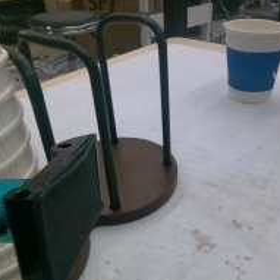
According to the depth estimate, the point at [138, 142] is thirty-one centimetres from the camera.
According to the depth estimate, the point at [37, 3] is two hundred fifty-nine centimetres from the camera.
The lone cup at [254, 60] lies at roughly thirty-six centimetres from the camera.
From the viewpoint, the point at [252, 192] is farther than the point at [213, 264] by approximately five centimetres.
